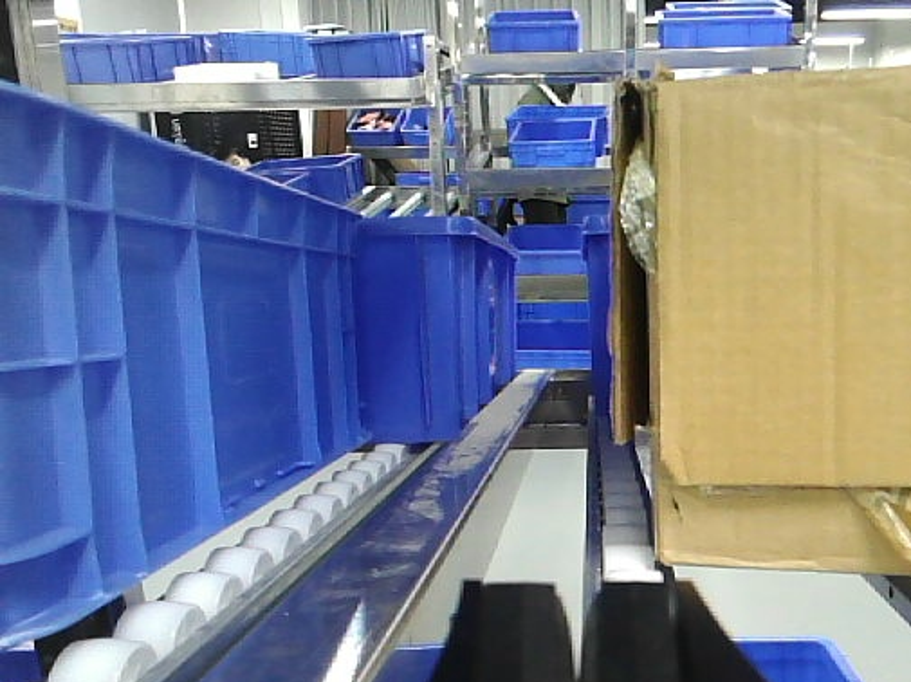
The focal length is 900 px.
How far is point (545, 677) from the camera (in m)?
0.09
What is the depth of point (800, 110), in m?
0.34
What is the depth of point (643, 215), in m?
0.35
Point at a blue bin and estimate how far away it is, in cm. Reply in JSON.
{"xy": [518, 27], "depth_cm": 252.0}
